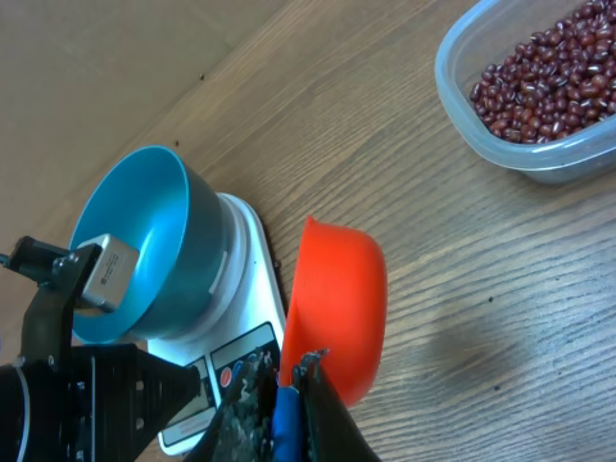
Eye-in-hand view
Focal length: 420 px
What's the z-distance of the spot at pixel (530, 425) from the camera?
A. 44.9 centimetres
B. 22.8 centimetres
B
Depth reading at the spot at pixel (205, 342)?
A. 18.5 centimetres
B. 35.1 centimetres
B
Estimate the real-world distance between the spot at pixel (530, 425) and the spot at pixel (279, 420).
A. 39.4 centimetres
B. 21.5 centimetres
B
